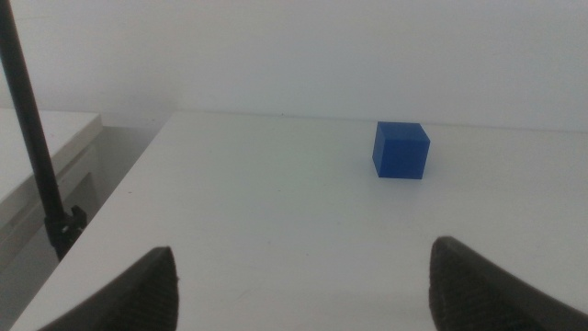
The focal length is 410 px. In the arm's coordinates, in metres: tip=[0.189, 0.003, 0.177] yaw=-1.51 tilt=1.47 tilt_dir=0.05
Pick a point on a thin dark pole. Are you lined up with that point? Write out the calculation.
Thin dark pole: pixel (36, 148)
Spot straight below the gripper: below the image
Gap right in the image ≈ -0.266 m
Gap up in the image ≈ 0.310 m
Image right, in the arm's axes = (cos(yaw), sin(yaw)) = (cos(-1.51), sin(-1.51)) = (0.061, -0.998)
Image up, in the arm's axes = (-sin(yaw), cos(yaw)) = (0.998, 0.061)
Move = gap right * image right + gap up * image up = -0.266 * (0.061, -0.998) + 0.310 * (0.998, 0.061) = (0.293, 0.284) m
New position = tip + move = (0.189, 0.003) + (0.293, 0.284) = (0.482, 0.287) m
Length of the move = sqrt(0.293^2 + 0.284^2) = 0.408 m
Lined up (within 0.02 m)? 0.408 >= 0.02, so no
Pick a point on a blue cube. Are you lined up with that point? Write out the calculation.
Blue cube: pixel (401, 149)
Spot straight below the gripper: below the image
Gap right in the image ≈ 0.124 m
Gap up in the image ≈ 0.328 m
Image right, in the arm's axes = (cos(yaw), sin(yaw)) = (cos(-1.51), sin(-1.51)) = (0.061, -0.998)
Image up, in the arm's axes = (-sin(yaw), cos(yaw)) = (0.998, 0.061)
Move = gap right * image right + gap up * image up = 0.124 * (0.061, -0.998) + 0.328 * (0.998, 0.061) = (0.335, -0.104) m
New position = tip + move = (0.189, 0.003) + (0.335, -0.104) = (0.524, -0.101) m
Length of the move = sqrt(0.335^2 + (-0.104)^2) = 0.351 m
Lined up (within 0.02 m)? 0.351 >= 0.02, so no
